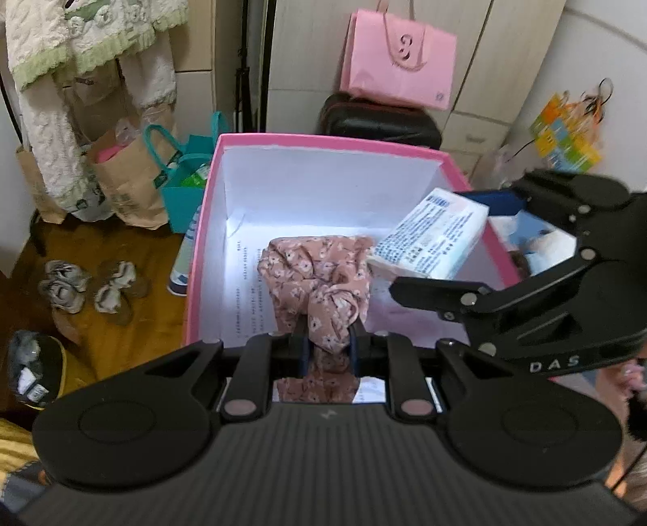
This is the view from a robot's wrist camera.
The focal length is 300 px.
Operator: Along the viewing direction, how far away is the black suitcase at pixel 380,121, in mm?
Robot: 783 mm.
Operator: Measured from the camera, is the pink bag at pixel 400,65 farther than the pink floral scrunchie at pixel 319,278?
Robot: Yes.
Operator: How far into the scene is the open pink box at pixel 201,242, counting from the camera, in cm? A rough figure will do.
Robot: 16 cm.
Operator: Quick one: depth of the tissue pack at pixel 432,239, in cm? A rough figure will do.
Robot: 16 cm.
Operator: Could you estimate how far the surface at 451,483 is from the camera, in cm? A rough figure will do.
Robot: 4 cm.
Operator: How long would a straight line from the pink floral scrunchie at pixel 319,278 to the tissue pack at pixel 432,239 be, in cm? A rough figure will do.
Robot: 6 cm.
